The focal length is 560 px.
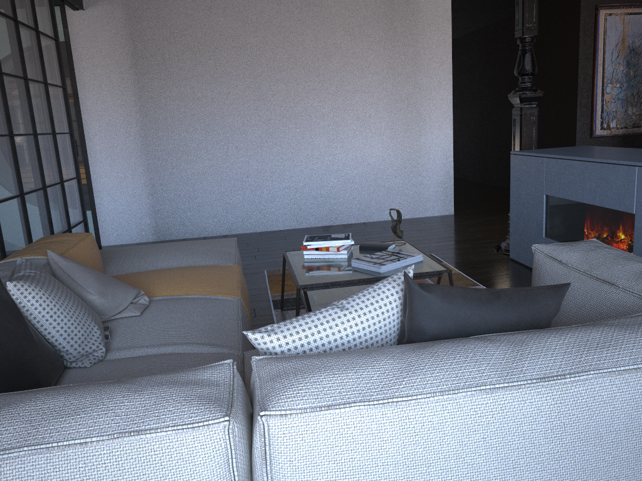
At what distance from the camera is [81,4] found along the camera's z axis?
17.7 feet

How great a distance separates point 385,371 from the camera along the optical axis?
1.11 m

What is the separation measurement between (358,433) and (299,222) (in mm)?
5239

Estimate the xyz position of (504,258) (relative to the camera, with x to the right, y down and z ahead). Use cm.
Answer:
(145, 12, 439)

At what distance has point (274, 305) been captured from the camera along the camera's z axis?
360 centimetres

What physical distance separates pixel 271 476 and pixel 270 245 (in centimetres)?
443

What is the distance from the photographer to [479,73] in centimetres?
888

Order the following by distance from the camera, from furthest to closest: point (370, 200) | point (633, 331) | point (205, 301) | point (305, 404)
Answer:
point (370, 200) → point (205, 301) → point (633, 331) → point (305, 404)

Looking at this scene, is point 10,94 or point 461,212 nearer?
point 10,94

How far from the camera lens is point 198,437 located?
99cm

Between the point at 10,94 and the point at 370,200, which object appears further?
the point at 370,200

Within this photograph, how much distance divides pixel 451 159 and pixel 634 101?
2.28 m

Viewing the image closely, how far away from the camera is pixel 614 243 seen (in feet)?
10.3

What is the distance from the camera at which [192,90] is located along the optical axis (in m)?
5.77

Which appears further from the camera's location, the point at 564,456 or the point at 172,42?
the point at 172,42

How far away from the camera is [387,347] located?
4.08ft

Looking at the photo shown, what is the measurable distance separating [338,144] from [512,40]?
344 centimetres

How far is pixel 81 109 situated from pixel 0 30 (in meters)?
2.22

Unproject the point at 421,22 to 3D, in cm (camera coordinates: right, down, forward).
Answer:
(108, -239, 597)

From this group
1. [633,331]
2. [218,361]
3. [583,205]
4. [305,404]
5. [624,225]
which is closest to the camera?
[305,404]

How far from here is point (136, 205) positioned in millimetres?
5920

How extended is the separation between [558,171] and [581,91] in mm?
3429

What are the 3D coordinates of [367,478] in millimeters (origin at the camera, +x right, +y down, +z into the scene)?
(85, 432, 1022)
